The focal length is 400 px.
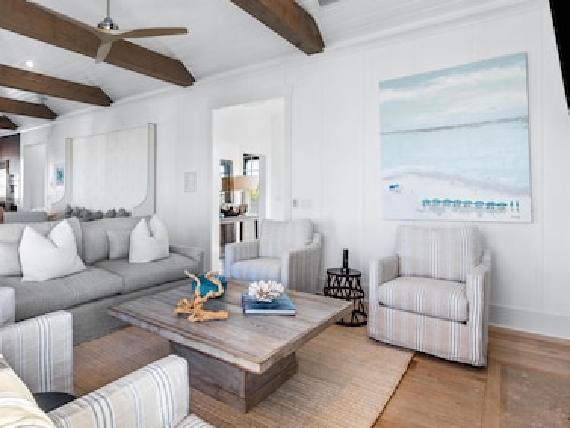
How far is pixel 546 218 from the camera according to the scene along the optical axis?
3.75 metres

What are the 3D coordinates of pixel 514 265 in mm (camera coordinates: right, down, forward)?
(1870, 406, 3890)

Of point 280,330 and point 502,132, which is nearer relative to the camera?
point 280,330

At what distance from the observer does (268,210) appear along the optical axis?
25.9 feet

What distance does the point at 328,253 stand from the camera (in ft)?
15.4

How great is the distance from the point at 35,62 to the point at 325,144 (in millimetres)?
4757

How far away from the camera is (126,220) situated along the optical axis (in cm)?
403

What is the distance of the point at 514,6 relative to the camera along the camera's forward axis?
12.0ft

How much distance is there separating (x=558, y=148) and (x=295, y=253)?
2.26 metres

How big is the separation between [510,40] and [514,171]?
112cm

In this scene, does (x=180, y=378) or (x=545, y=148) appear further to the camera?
(x=545, y=148)

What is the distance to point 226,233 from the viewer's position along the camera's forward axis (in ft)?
23.5

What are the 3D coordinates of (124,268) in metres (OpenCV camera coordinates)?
(-1.48, 0.50, 3.49)

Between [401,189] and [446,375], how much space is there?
5.91ft

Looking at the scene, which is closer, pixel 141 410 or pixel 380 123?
pixel 141 410

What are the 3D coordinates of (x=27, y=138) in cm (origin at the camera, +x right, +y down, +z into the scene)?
(-612, -178, 839)

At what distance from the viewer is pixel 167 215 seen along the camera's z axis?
6053 mm

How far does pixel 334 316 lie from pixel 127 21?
13.4 ft

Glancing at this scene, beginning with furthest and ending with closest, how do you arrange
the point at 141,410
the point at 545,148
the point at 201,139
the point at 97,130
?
the point at 97,130 > the point at 201,139 > the point at 545,148 > the point at 141,410

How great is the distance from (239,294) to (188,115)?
3629 millimetres

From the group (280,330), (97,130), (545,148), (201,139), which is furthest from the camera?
(97,130)

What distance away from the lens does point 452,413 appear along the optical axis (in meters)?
2.49

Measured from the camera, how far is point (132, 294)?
3345 mm
